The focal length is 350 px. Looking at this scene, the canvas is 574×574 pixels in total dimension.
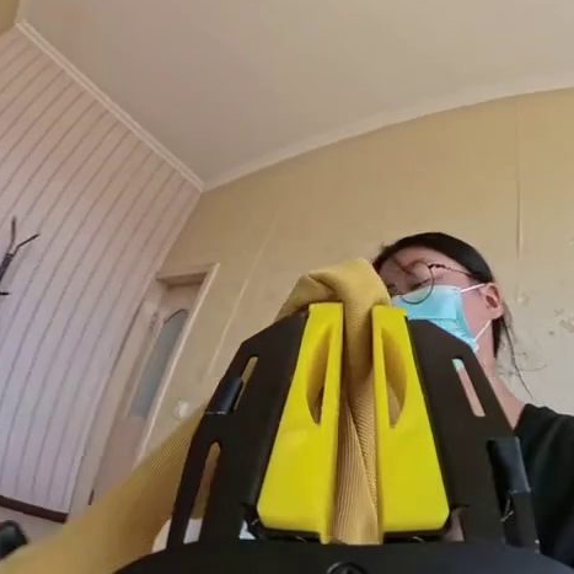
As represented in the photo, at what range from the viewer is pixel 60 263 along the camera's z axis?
208.4 centimetres

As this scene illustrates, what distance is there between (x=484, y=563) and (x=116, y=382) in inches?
102.45

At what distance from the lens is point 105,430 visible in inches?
84.73

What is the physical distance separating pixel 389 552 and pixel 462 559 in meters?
0.01

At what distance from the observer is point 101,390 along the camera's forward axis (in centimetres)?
219.0

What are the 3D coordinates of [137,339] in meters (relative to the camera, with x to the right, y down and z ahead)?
(-1.081, 0.355, 2.380)

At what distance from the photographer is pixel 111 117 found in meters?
2.37

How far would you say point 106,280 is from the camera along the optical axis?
2297mm

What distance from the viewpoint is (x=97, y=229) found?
2283 mm

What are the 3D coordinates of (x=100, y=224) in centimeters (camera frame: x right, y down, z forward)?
(-133.1, -44.4, 229.5)

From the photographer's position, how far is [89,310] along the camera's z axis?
219.3 cm

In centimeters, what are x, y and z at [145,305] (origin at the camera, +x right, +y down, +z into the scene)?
(-103.6, 12.1, 246.0)

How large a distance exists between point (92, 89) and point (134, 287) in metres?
1.56

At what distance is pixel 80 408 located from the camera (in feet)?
6.82

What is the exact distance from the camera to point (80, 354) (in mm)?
2119
